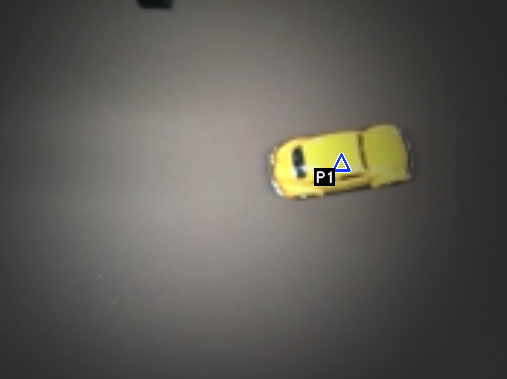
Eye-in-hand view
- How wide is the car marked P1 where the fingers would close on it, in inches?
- Best guess: 1.7 inches.
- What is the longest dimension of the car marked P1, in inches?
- That's around 4.3 inches.
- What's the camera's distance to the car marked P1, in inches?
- Approximately 20.4 inches.
